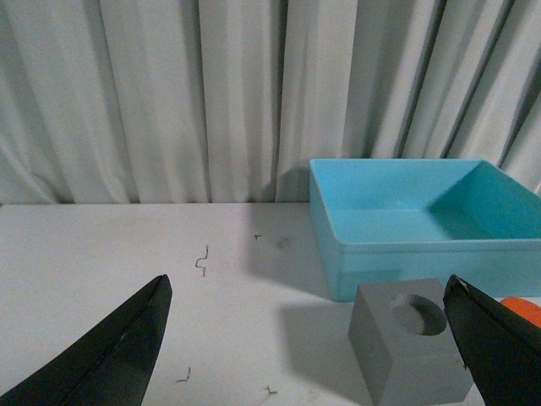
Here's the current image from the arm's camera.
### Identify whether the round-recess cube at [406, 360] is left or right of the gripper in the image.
Right.

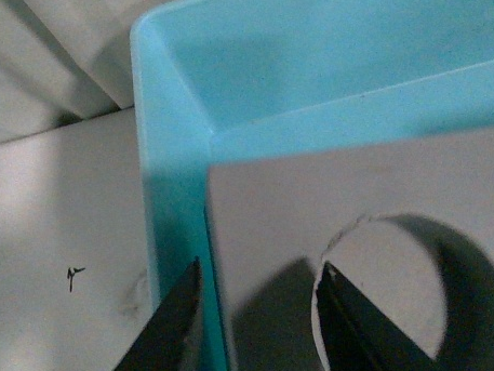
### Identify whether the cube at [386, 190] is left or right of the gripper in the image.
Right.

